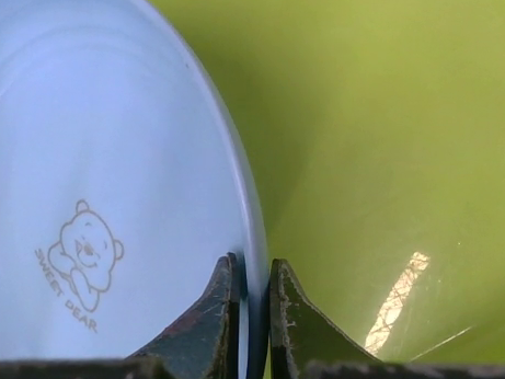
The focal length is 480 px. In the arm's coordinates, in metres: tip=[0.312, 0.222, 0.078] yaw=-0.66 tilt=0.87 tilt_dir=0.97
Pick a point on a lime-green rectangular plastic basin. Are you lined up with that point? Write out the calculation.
Lime-green rectangular plastic basin: at (477, 85)
Going straight down, the gripper lands at: (273, 249)
Offset right in the picture: about 0.088 m
Offset up in the picture: about 0.072 m
Picture right, in the arm's axes = (cos(yaw), sin(yaw)) = (cos(-0.66), sin(-0.66)) = (0.790, -0.613)
Picture up, in the arm's axes = (-sin(yaw), cos(yaw)) = (0.613, 0.790)
Move = offset right * picture right + offset up * picture up = 0.088 * (0.790, -0.613) + 0.072 * (0.613, 0.790) = (0.114, 0.003) m
Target = tip + move = (0.312, 0.222) + (0.114, 0.003) = (0.426, 0.225) m
Distance to move = sqrt(0.114^2 + 0.003^2) = 0.114 m
Lined up (within 0.02 m)? 0.114 >= 0.02, so no
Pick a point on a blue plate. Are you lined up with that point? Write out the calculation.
Blue plate: at (70, 205)
Going straight down, the gripper lands at: (273, 249)
Offset right in the picture: about -0.082 m
Offset up in the picture: about 0.020 m
Picture right, in the arm's axes = (cos(yaw), sin(yaw)) = (cos(-0.66), sin(-0.66)) = (0.790, -0.613)
Picture up, in the arm's axes = (-sin(yaw), cos(yaw)) = (0.613, 0.790)
Move = offset right * picture right + offset up * picture up = -0.082 * (0.790, -0.613) + 0.020 * (0.613, 0.790) = (-0.053, 0.066) m
Target = tip + move = (0.312, 0.222) + (-0.053, 0.066) = (0.259, 0.288) m
Distance to move = sqrt((-0.053)^2 + 0.066^2) = 0.085 m
Lined up (within 0.02 m)? 0.085 >= 0.02, so no
